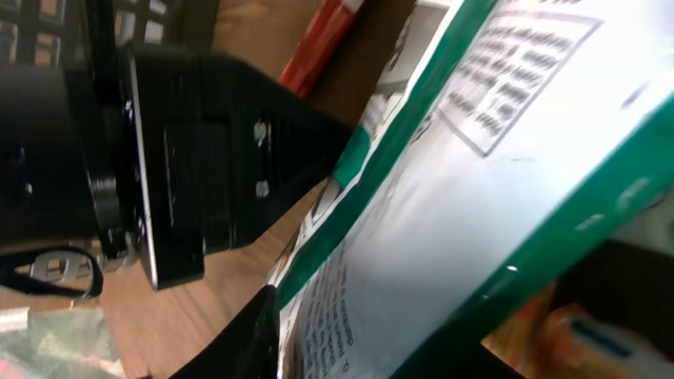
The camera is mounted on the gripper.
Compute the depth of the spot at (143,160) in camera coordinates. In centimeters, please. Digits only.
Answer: 9.4
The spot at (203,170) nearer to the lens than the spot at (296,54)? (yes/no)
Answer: Yes
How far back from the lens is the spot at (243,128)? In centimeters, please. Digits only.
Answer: 11.2
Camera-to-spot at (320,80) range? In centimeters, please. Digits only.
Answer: 20.3
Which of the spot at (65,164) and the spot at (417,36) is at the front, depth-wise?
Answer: spot at (65,164)
